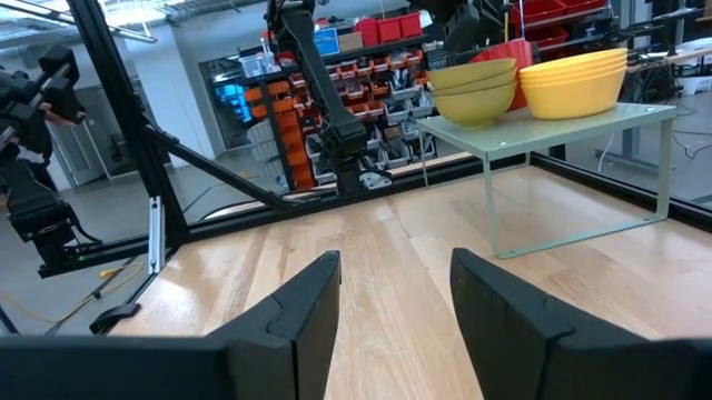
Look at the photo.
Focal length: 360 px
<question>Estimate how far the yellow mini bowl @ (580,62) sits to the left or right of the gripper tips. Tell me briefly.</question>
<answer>About 23.6 centimeters to the right.</answer>
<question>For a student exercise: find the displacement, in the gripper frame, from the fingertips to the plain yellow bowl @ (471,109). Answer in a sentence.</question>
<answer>Shift 14.0 centimeters to the right, 0.3 centimeters up and 39.7 centimeters forward.</answer>
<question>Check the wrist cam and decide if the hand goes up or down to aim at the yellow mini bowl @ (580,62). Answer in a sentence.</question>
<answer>I'd say up.</answer>
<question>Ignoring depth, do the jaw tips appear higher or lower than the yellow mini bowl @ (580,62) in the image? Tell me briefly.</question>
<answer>The jaw tips are lower in the image.</answer>
